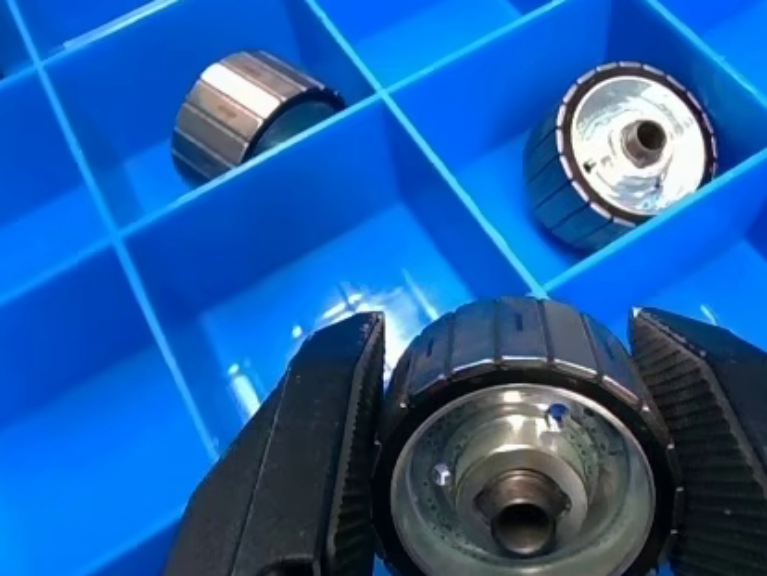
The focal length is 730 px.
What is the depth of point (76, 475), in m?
0.143
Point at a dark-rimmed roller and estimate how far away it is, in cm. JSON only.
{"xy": [517, 484], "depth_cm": 7.5}
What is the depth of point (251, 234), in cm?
14.8
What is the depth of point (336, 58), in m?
0.159
